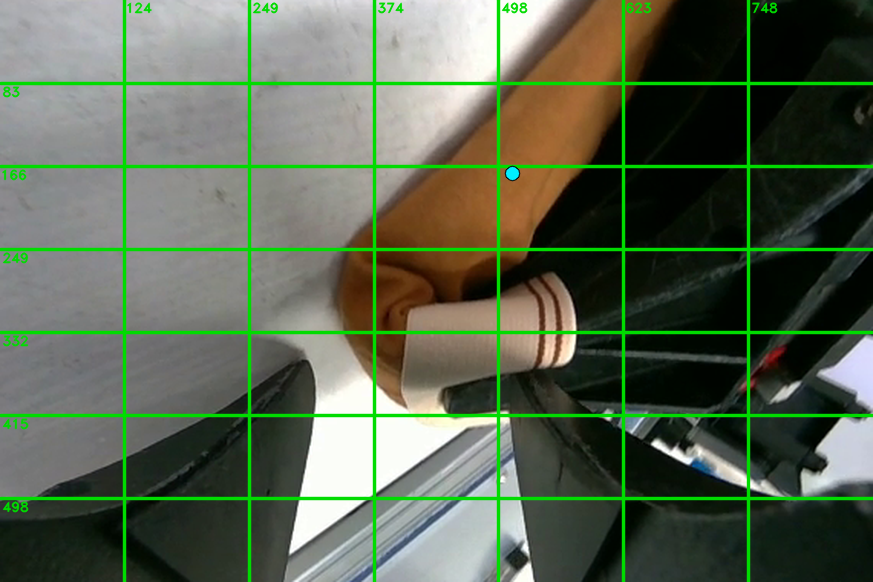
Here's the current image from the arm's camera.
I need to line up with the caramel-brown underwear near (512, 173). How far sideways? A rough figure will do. 0.02 m to the right
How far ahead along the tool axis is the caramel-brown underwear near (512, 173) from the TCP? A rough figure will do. 0.03 m
